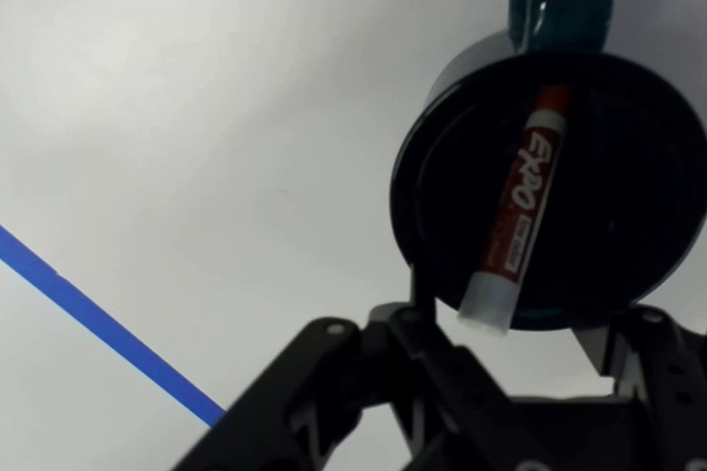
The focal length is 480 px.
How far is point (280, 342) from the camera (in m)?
0.324
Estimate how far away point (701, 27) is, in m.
0.211
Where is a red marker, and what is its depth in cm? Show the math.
Position in the image: (519, 207)
Opposite edges: (500, 200), (543, 213)
Apparent span = sqrt((543 - 500)^2 + (213 - 200)^2) = 45 px
Actual span ≈ 1.6 cm
Depth = focal length * actual span / apparent span = 480 * 1.6 / 45 = 17.1 cm
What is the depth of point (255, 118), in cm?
24.7
